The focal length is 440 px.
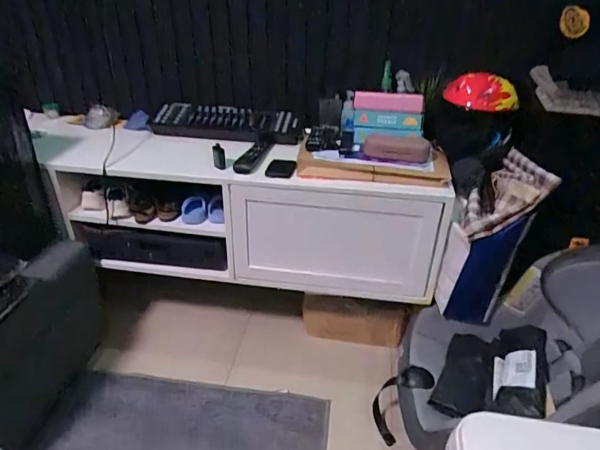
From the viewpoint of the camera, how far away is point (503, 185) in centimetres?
111.2

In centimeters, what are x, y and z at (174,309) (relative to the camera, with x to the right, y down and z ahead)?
(-46.2, 31.0, 163.1)

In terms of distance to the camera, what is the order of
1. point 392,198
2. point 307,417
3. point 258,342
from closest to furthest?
point 392,198 < point 307,417 < point 258,342

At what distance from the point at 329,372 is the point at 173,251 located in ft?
2.057

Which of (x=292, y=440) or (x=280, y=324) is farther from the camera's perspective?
(x=280, y=324)

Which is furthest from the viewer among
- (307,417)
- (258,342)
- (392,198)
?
(258,342)

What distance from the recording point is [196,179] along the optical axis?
1164 millimetres

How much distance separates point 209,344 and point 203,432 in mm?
295

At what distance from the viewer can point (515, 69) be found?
132.7 cm

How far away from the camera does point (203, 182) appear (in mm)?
1165

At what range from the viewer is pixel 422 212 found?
3.620ft

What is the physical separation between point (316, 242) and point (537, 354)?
623 millimetres

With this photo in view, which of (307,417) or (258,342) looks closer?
(307,417)

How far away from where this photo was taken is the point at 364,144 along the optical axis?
1169mm

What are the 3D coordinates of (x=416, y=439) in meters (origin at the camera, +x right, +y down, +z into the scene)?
(0.266, 0.492, 1.013)

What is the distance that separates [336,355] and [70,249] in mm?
895

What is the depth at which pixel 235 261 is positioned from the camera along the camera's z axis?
129.5 centimetres

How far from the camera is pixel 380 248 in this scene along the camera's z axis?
1192 mm

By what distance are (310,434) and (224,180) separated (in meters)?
0.737

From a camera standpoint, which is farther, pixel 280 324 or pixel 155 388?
pixel 280 324

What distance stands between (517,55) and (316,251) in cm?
81.8

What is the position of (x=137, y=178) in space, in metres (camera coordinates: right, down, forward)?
(-0.433, -0.124, 1.178)

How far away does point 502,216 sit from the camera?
101.0 cm
